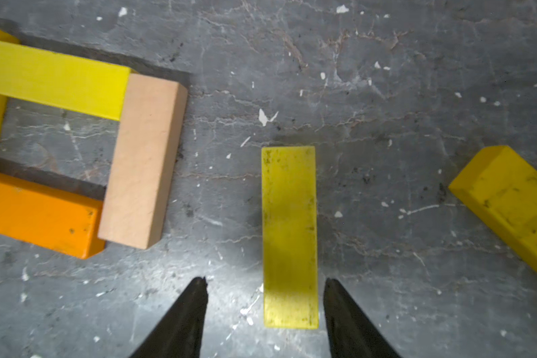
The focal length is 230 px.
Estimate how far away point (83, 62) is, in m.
0.13
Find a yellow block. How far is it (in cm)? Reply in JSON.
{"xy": [290, 254], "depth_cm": 12.0}
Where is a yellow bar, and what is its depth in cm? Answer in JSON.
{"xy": [66, 81], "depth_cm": 13.2}
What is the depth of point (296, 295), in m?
0.12
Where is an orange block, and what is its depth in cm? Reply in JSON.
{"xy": [50, 217], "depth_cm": 13.1}
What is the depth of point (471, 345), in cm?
12.5
